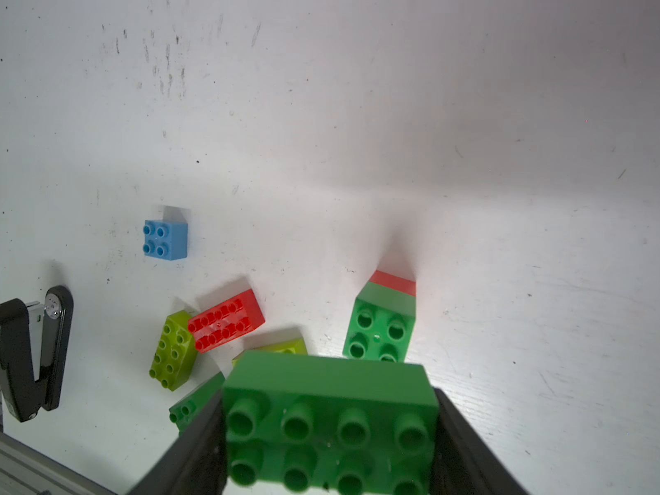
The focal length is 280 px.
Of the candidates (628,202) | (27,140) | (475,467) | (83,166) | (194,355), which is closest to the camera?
(475,467)

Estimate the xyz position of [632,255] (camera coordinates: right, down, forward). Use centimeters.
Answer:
(18.8, 0.5, 17.3)

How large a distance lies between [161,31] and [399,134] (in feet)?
0.796

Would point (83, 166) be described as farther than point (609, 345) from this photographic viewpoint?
Yes

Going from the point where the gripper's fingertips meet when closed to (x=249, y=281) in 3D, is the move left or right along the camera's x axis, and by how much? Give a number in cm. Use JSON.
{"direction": "left", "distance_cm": 7.4}

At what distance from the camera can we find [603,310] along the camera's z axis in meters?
0.180

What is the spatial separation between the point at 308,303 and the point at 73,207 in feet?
0.964

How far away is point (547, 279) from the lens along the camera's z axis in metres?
0.187

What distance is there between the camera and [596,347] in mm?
183

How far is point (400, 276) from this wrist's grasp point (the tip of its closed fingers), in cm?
13.4

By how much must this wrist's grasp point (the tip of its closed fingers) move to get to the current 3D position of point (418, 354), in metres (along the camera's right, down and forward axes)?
(0.068, 0.027, 0.121)

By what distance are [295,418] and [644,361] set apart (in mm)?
234

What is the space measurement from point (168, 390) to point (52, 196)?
0.248 metres

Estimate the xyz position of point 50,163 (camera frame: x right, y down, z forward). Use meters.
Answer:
(-0.321, -0.090, 0.316)

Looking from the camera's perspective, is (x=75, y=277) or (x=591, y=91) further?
(x=75, y=277)

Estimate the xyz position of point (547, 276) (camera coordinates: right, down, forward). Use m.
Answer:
(0.146, 0.018, 0.187)

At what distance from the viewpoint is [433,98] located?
0.197 m

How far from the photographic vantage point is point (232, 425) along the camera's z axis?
0.252 feet

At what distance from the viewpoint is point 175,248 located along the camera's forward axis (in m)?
0.258

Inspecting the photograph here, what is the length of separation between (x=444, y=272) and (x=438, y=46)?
149 mm

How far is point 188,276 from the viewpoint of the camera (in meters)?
0.274

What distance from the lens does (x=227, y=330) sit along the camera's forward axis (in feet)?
0.790

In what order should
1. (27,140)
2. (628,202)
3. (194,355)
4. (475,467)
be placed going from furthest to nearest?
1. (27,140)
2. (194,355)
3. (628,202)
4. (475,467)

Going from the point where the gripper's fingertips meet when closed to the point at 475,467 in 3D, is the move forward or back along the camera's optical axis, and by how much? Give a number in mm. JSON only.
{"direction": "back", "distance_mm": 32}

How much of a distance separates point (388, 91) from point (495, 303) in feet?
0.534

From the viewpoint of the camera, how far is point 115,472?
332 millimetres

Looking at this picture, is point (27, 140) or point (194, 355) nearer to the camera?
point (194, 355)
